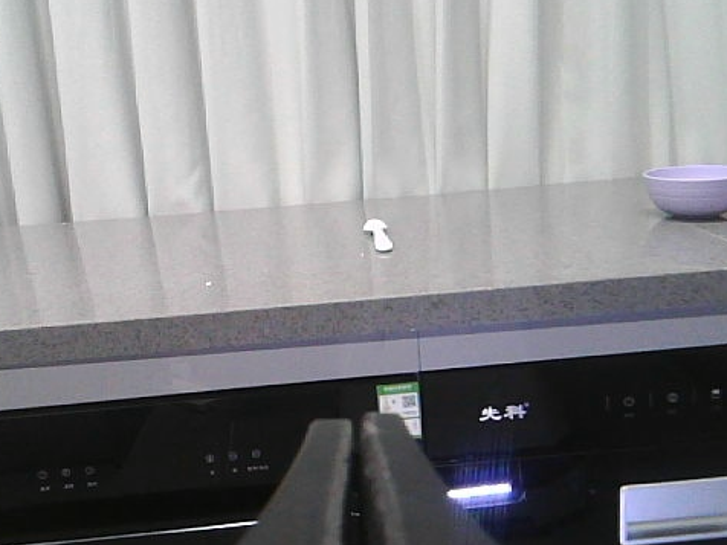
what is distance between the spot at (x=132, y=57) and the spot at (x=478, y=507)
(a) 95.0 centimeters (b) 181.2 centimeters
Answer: (a) 95.0 centimeters
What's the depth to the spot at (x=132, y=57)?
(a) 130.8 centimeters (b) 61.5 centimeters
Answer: (a) 130.8 centimeters
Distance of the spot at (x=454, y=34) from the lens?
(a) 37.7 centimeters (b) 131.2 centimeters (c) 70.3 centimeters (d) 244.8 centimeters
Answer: (b) 131.2 centimeters
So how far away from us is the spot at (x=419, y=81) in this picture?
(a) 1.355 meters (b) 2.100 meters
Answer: (a) 1.355 meters
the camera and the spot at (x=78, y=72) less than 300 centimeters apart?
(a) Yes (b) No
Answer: (a) Yes
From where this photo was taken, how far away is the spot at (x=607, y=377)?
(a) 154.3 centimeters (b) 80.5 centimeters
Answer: (b) 80.5 centimeters
